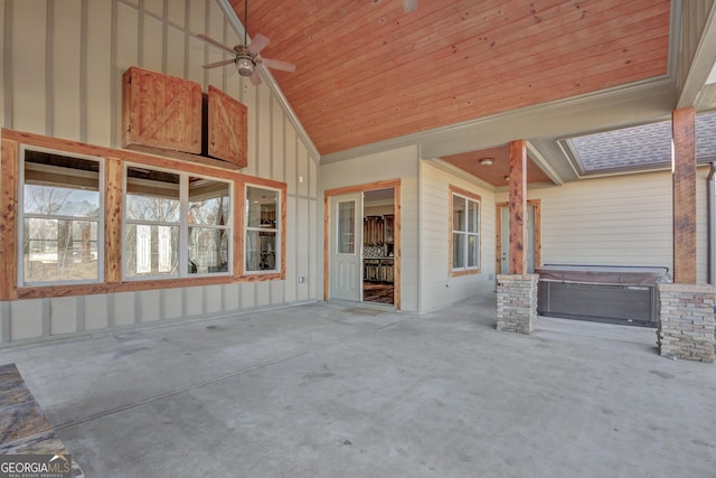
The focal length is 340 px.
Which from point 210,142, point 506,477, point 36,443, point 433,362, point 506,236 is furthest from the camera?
point 506,236

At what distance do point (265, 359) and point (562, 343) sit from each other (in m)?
3.56

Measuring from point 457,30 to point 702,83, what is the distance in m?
2.54

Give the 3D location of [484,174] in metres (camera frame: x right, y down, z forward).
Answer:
(2.73, -1.39, 7.39)

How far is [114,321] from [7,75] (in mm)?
3175

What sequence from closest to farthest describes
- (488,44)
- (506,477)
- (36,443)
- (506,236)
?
1. (36,443)
2. (506,477)
3. (488,44)
4. (506,236)

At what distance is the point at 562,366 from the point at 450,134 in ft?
12.4

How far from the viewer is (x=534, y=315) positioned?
486 cm

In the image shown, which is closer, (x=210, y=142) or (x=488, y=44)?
(x=488, y=44)

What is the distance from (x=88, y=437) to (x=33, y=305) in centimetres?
296

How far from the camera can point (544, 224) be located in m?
8.32

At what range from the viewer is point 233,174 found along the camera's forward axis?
6.02 metres

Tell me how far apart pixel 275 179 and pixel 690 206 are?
238 inches

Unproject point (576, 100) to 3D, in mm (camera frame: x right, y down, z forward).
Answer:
(2829, -1794, 4453)

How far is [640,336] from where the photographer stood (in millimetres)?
4543

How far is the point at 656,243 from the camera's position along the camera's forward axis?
279 inches

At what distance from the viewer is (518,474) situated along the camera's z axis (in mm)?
1794

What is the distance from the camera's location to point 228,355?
12.4 ft

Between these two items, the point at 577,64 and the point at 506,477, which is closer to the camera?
the point at 506,477

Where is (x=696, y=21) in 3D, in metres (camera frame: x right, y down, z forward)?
(2.56, -1.64, 2.61)

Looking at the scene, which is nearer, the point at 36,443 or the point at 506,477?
the point at 36,443

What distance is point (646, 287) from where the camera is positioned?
4.99 metres

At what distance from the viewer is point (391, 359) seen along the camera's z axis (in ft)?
11.9
